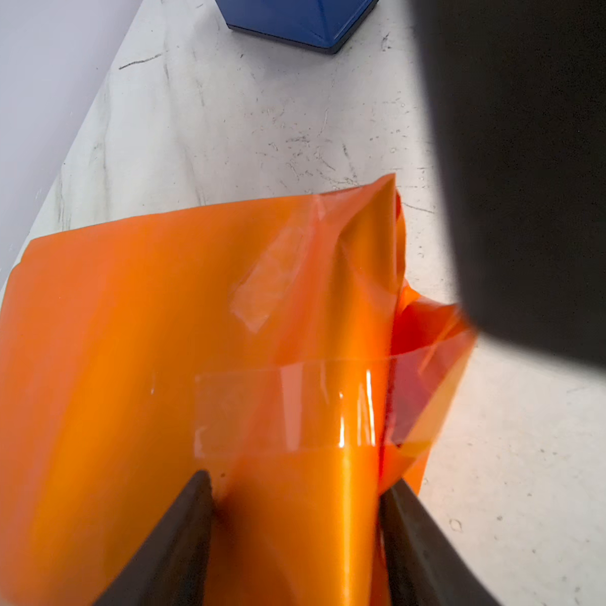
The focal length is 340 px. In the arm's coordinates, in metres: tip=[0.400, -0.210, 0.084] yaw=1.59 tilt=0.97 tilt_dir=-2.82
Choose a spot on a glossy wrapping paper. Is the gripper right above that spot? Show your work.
Glossy wrapping paper: pixel (229, 339)
Going straight down, the gripper lands at: (299, 492)
Offset right in the image ≈ -0.020 m
Offset up in the image ≈ 0.042 m
Image right, in the arm's axes = (cos(yaw), sin(yaw)) = (cos(1.59), sin(1.59)) = (-0.019, 1.000)
Image up, in the arm's axes = (-sin(yaw), cos(yaw)) = (-1.000, -0.019)
Move = offset right × image right + offset up × image up = -0.020 × (-0.019, 1.000) + 0.042 × (-1.000, -0.019) = (-0.042, -0.021) m
Goal = tip + move = (0.400, -0.210) + (-0.042, -0.021) = (0.358, -0.231) m
Distance to move = √((-0.042)² + (-0.021)²) = 0.047 m
Lined up (within 0.02 m)? 0.047 ≥ 0.02, so no
